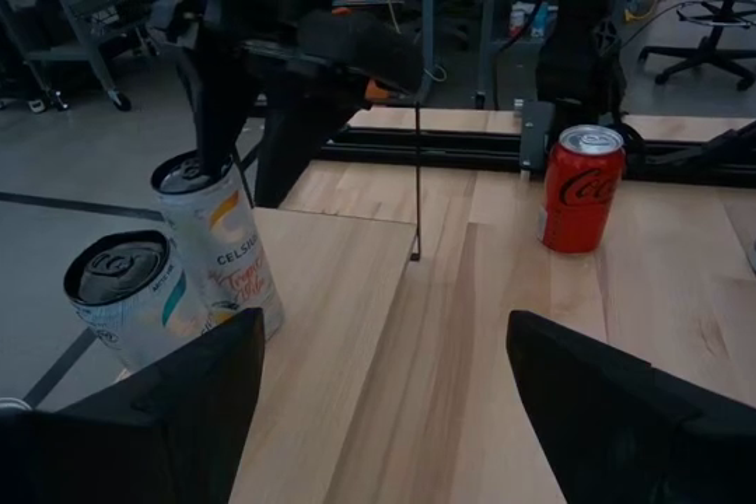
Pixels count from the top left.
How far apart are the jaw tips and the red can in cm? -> 37.1cm.
